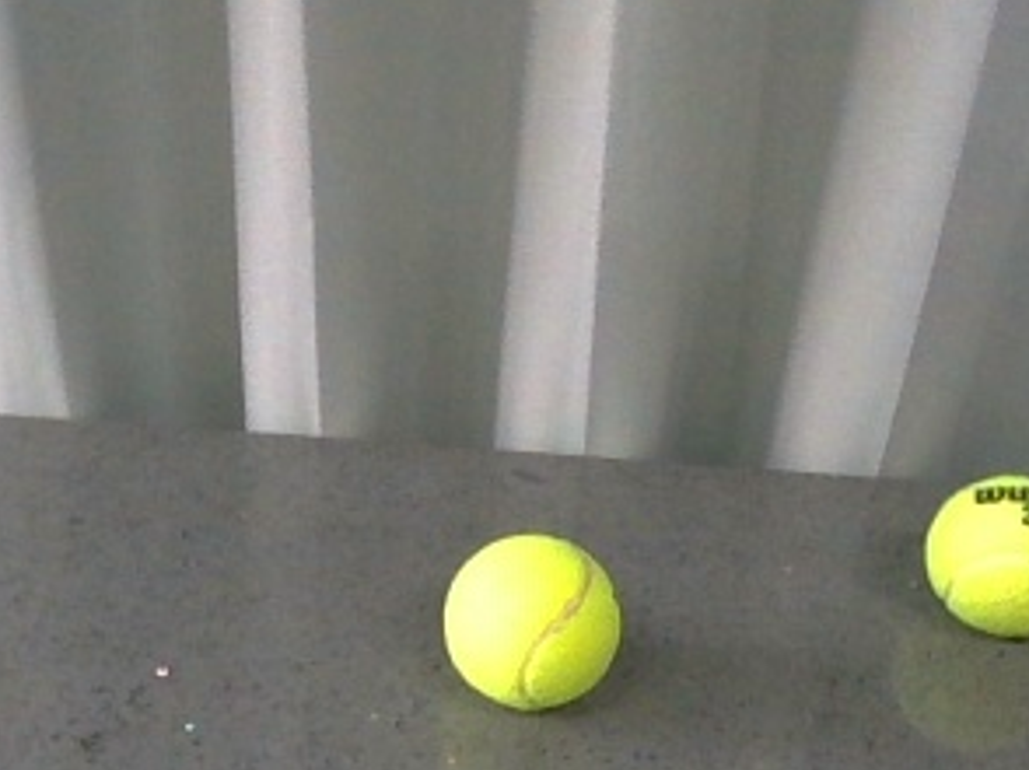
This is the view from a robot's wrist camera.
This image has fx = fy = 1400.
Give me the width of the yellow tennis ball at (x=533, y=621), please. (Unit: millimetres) roughly 65 mm
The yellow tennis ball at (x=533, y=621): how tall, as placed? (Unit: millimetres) I'd say 61 mm.
